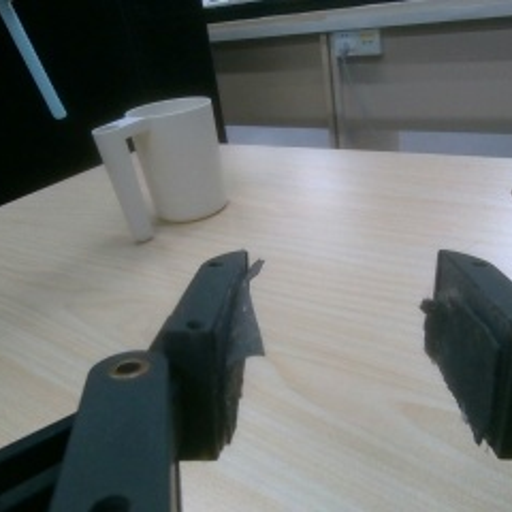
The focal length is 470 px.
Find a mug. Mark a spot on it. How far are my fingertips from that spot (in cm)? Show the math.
Where the fingertips would meet: pixel (336, 283), depth: about 11.2 cm
Mug: pixel (169, 163), depth: about 39.5 cm
Ahead = object depth - fingertip depth = 39.5 - 11.2 = 28.3 cm
Right of the fingertips: about -12.0 cm
Down from the fingertips: about -8.6 cm
Straight-line distance = sqrt(ahead^2 + right^2 + down^2) = sqrt(28.3^2 + (-12.0)^2 + (-8.6)^2) = 31.9 cm
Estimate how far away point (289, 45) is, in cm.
182.4
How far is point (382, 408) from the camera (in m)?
0.213
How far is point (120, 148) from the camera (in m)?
0.359
